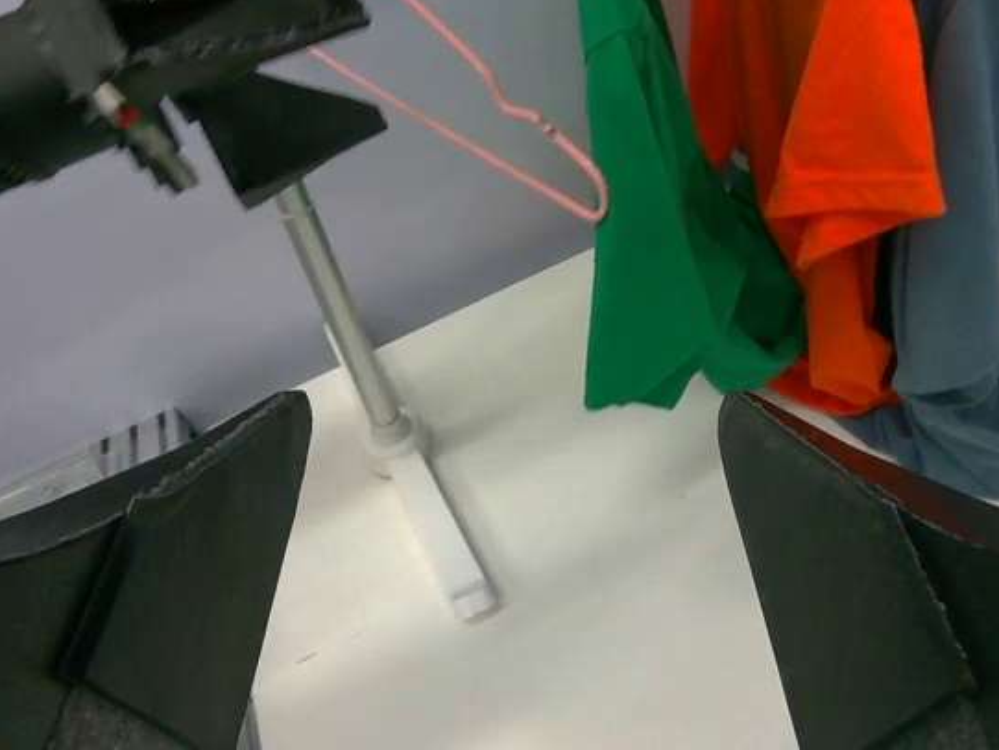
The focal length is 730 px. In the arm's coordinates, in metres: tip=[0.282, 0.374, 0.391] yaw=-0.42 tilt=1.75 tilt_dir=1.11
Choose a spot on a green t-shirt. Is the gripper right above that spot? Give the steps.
Green t-shirt: at (661, 233)
Going straight down, the gripper lands: below the picture
Offset right in the picture ≈ 0.053 m
Offset up in the picture ≈ 0.197 m
Picture right, in the arm's axes = (cos(yaw), sin(yaw)) = (cos(-0.42), sin(-0.42)) = (0.913, -0.408)
Picture up, in the arm's axes = (-sin(yaw), cos(yaw)) = (0.408, 0.913)
Move = offset right × picture right + offset up × picture up = 0.053 × (0.913, -0.408) + 0.197 × (0.408, 0.913) = (0.129, 0.158) m
Goal = tip + move = (0.282, 0.374) + (0.129, 0.158) = (0.411, 0.532) m
Distance to move = √(0.129² + 0.158²) = 0.204 m
Lined up (within 0.02 m)? 0.204 ≥ 0.02, so no
